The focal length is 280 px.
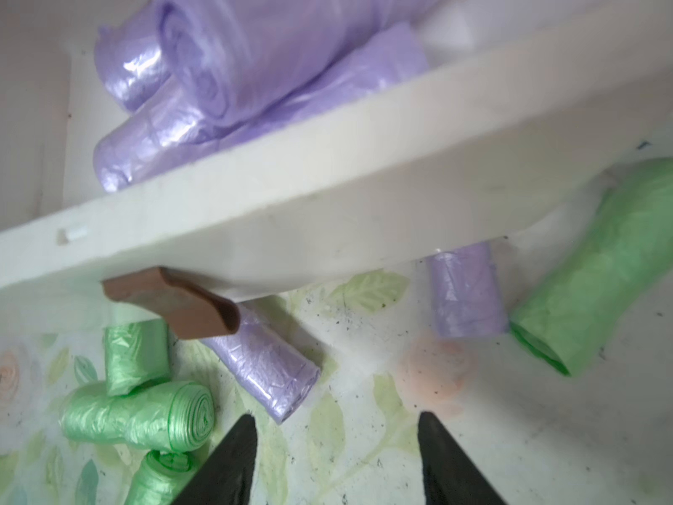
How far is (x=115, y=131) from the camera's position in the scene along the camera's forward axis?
0.379ft

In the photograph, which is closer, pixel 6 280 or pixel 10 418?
pixel 6 280

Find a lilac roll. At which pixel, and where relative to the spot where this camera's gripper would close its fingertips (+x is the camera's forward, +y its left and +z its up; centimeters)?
(263, 362), offset (7.2, 4.4, -0.7)

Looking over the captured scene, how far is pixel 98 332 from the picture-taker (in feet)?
0.82

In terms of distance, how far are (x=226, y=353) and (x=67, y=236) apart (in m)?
0.13

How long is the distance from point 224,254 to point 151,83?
0.344 feet

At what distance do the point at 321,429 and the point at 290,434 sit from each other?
0.071ft

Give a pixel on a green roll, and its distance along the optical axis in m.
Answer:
[620, 261], 0.131 m

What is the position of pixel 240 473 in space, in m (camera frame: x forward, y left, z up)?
(0.076, 0.026, -0.057)

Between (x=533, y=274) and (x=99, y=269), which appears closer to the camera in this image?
(x=99, y=269)

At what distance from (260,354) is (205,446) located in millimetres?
91

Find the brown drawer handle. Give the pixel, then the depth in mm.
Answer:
[176,301], 80 mm

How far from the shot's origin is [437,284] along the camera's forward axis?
0.516 ft

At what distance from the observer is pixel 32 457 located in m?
0.24

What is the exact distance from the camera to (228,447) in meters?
0.07

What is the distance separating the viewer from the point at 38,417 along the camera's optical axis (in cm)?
25.0

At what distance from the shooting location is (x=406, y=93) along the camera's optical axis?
4.7cm

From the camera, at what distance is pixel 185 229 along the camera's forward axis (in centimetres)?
5.5

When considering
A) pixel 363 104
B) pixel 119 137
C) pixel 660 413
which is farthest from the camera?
pixel 660 413

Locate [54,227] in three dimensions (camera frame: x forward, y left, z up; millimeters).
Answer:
(63, 63, 5)
